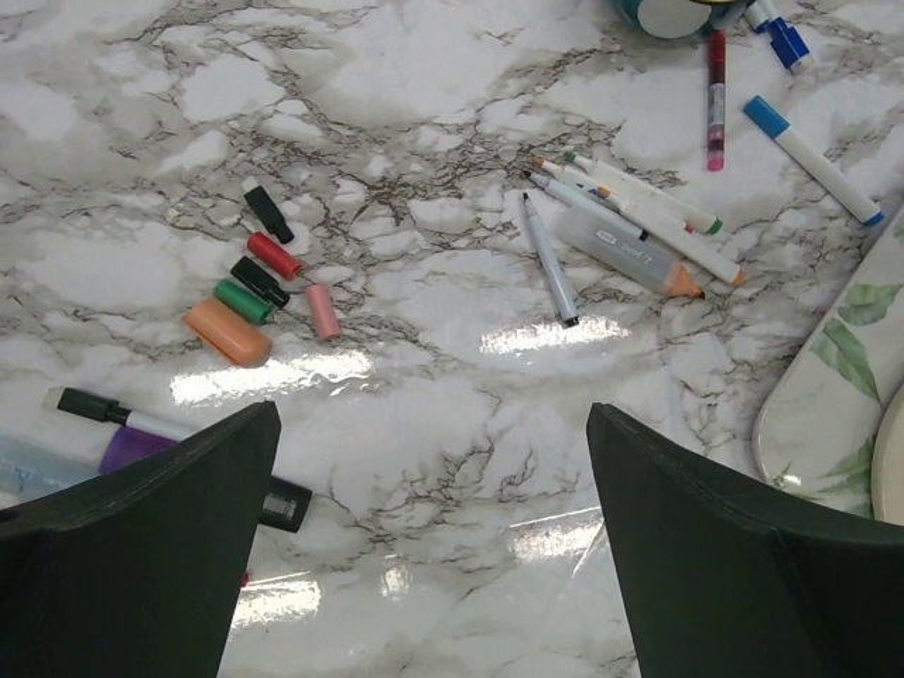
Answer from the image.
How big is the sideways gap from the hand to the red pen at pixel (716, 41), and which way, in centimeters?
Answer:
right 18.6cm
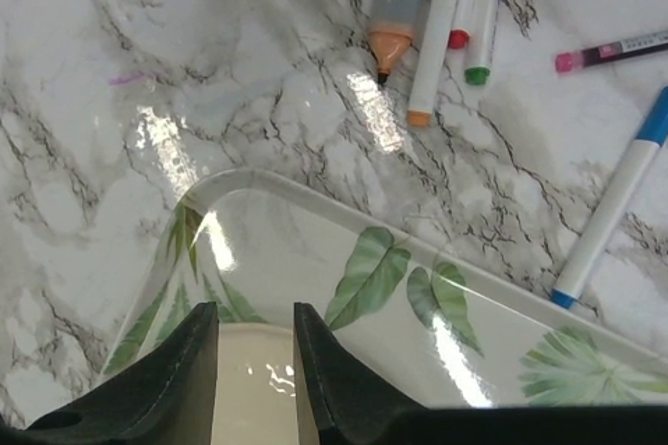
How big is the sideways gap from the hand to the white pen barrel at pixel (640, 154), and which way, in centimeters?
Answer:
right 18.9cm
